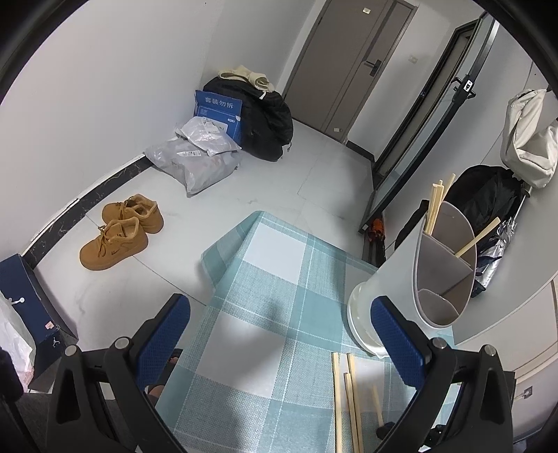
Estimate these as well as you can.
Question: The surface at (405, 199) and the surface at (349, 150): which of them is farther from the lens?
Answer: the surface at (349, 150)

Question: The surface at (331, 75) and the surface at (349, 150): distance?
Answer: roughly 0.876 m

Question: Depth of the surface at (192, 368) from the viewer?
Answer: roughly 0.155 m

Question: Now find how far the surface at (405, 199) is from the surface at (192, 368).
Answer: roughly 1.209 m

